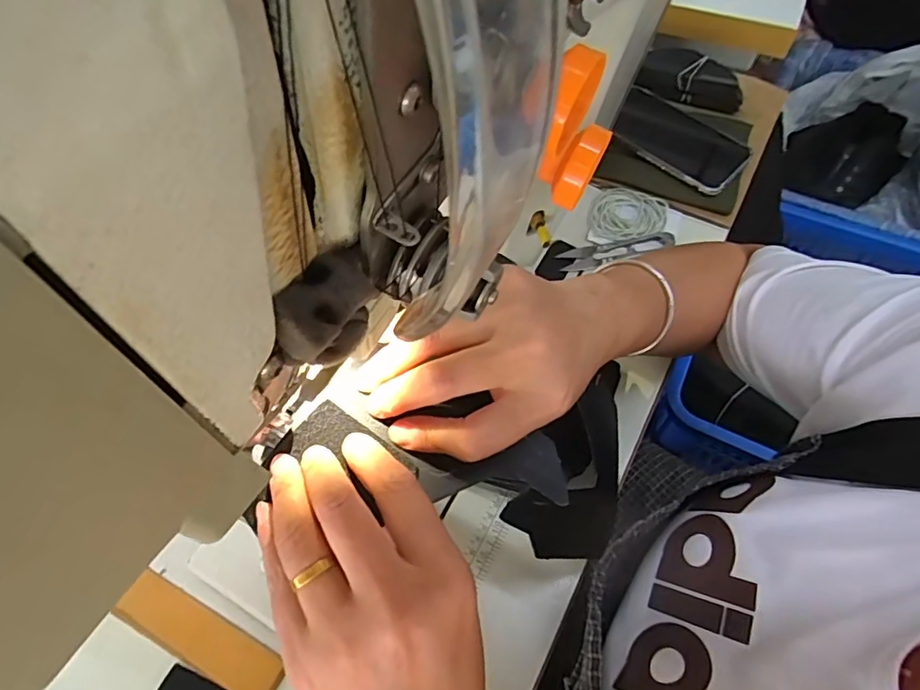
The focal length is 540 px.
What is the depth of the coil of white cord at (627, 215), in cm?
56.1
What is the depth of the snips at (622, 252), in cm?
54.1
